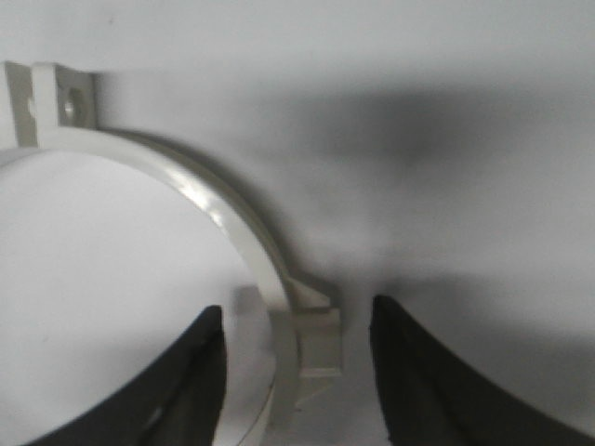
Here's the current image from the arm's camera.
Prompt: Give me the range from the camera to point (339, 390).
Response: The depth is 13.8 cm.

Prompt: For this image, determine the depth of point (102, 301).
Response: I'd estimate 13.8 cm.

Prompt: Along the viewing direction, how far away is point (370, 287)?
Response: About 13.4 cm.

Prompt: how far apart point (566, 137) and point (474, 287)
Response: It's about 4.9 cm.

